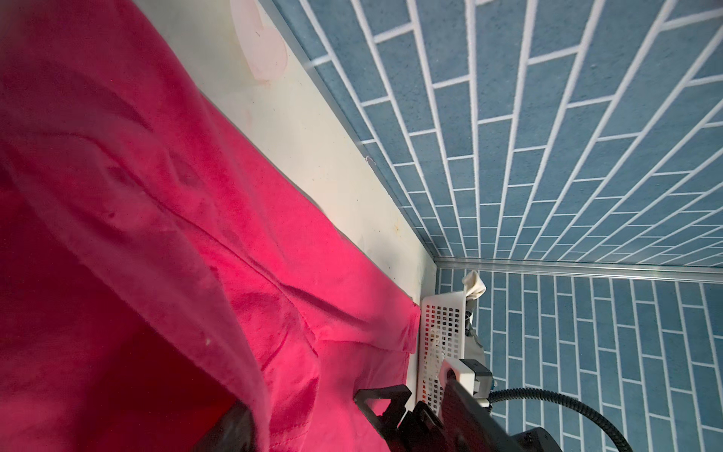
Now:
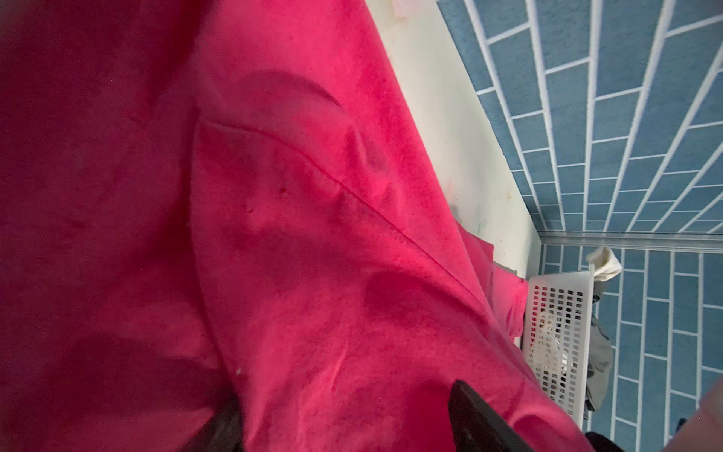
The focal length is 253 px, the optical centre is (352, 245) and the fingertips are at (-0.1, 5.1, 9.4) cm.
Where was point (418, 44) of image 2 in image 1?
[286, 102]
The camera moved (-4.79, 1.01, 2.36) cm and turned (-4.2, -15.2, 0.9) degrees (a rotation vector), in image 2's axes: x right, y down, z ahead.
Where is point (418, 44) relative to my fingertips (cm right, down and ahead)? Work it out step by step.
In image 1: (286, 102)
Lens distortion: small
Corrected for the turn = (286, 102) rotated by (4.2, 15.2, -0.9) degrees = (351, 83)
Shift in x = 351 - 418 = -67 px
Pixels from centre = 351 - 352 = -1 px
Depth = (focal length × move right - pixels from centre × move ahead) / shift = (253 × (-4.79) - (-1) × 2.36) / (-67) = (-1211.87 - (-2.36)) / (-67) = -1209.51 / (-67) = 18.1 cm
Right of the camera ≈ 4.8 cm
Down from the camera ≈ -13.5 cm
Offset = (right, down, depth) - fingertips = (4.8, -13.5, 18.1) - (-0.1, 5.1, 9.4) = (4.9, -18.6, 8.7) cm
Between the fingers? no
